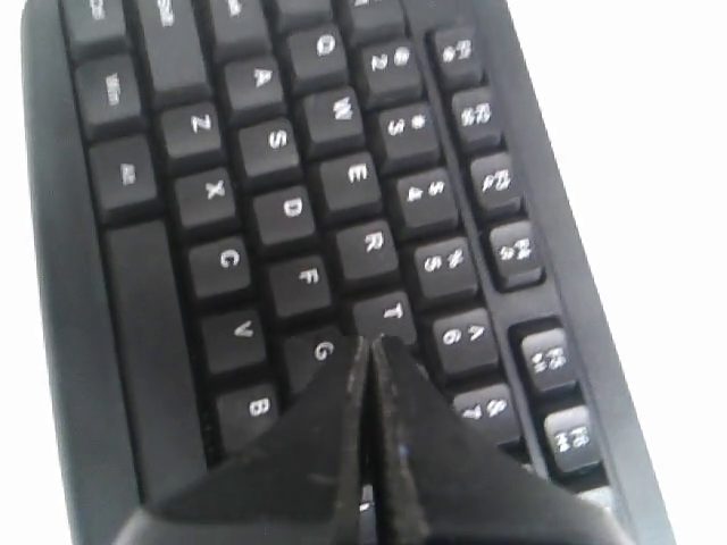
distance camera to the keyboard at pixel x=285, y=216: 14.6cm
estimated 3D distance, pixel x=336, y=319 to pixel x=352, y=516: 9.1cm
pixel x=197, y=295 camera depth: 14.2cm
